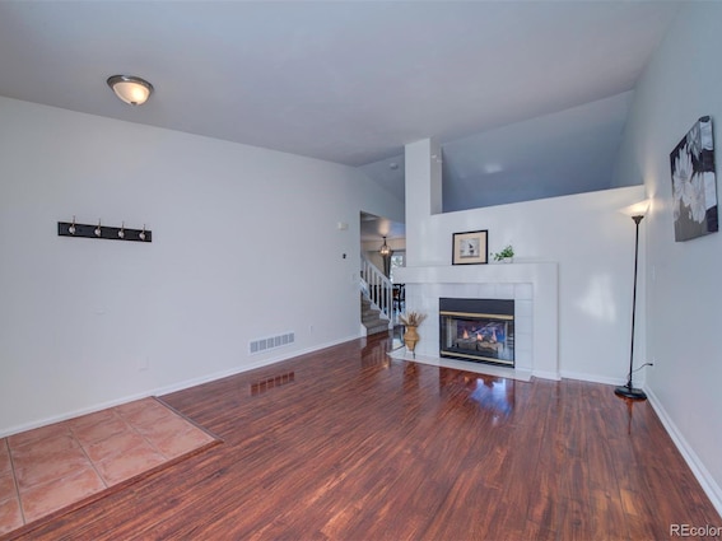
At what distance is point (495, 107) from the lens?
3.72 meters

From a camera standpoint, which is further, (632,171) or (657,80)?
(632,171)

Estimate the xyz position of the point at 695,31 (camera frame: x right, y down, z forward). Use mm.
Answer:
(2139, -1535, 2181)

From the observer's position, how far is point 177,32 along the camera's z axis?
2.16 meters

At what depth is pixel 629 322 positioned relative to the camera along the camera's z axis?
358 cm

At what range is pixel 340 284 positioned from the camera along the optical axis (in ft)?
18.9

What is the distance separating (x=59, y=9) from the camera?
1865mm

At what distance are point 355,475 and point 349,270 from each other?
13.5ft

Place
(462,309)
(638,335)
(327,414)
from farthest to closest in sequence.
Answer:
1. (462,309)
2. (638,335)
3. (327,414)

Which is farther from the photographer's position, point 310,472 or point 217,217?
point 217,217

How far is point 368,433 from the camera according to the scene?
261cm

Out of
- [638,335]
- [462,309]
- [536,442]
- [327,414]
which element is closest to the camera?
[536,442]

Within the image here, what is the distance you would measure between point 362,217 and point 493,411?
4.61 meters

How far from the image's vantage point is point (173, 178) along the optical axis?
360cm

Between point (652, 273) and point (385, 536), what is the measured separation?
3.36 metres

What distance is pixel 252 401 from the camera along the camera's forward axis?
3.24 m

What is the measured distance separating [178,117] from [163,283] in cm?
180

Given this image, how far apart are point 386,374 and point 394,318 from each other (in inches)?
138

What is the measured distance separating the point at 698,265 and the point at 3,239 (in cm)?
520

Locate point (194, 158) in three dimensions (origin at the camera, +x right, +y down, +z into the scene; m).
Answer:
(-2.02, -1.35, 3.77)

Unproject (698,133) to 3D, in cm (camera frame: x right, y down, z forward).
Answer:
(200, -82, 202)

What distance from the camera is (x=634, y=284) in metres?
3.46

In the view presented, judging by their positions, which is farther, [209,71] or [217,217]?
[217,217]
